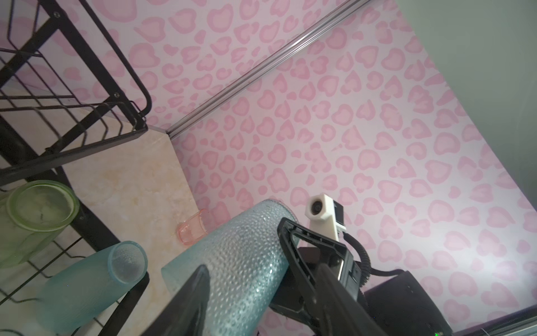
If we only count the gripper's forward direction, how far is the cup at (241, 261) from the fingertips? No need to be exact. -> 3 centimetres
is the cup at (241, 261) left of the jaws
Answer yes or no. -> yes
